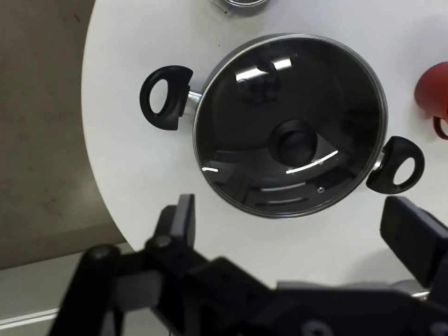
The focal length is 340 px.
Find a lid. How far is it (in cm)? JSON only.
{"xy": [246, 121], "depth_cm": 51.0}
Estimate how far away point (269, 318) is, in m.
0.076
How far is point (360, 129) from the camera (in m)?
0.455
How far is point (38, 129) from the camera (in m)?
1.289
